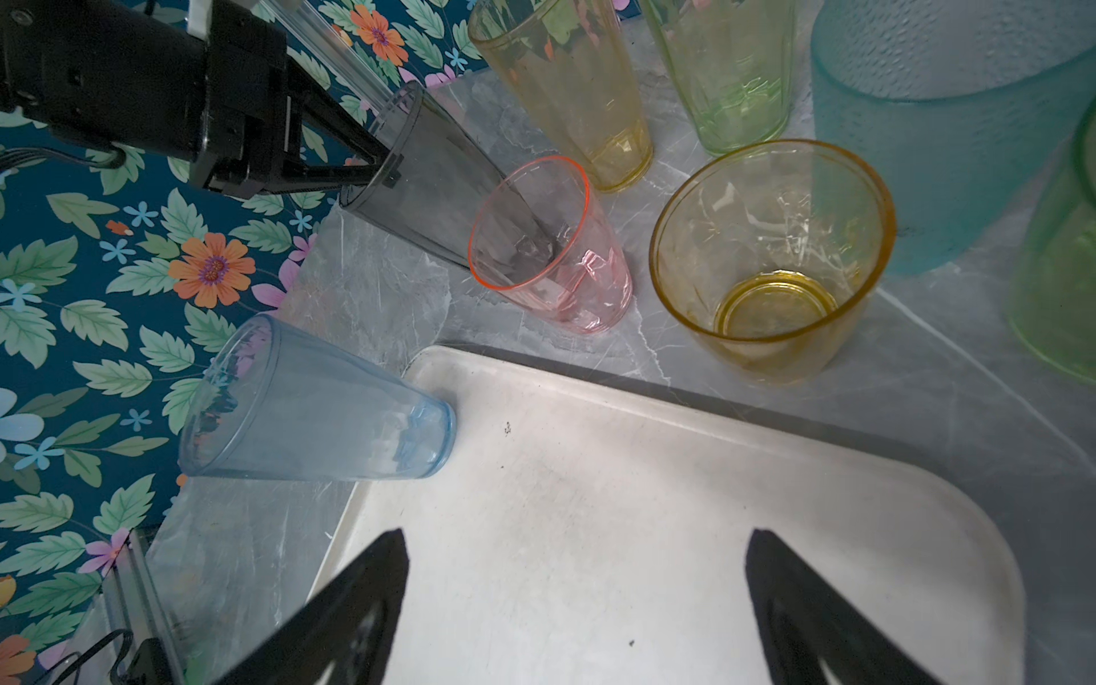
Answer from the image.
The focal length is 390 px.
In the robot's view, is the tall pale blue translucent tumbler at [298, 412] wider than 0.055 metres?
yes
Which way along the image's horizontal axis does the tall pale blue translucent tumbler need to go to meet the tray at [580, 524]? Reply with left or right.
right
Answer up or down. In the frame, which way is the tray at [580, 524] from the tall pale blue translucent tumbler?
down
